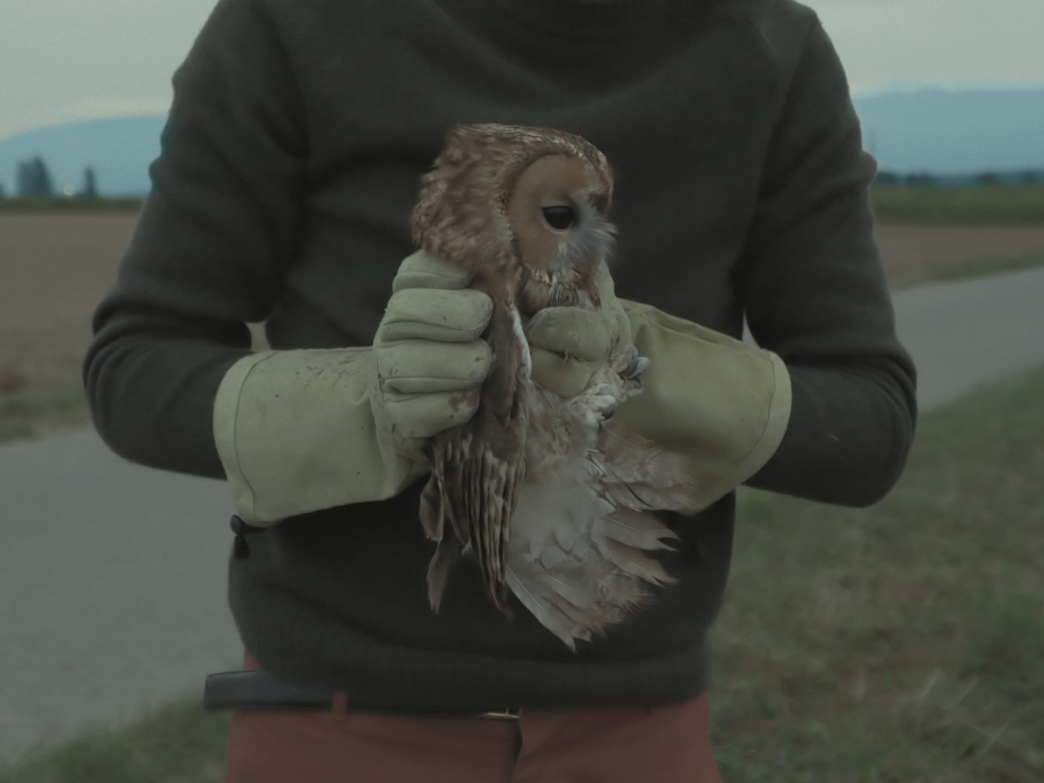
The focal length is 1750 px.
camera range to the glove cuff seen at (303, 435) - 1.27 m
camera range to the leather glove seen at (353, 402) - 1.25 m
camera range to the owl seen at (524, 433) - 1.11 m
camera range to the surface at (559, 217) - 1.10 m
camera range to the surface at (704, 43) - 1.41 m
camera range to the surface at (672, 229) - 1.40 m
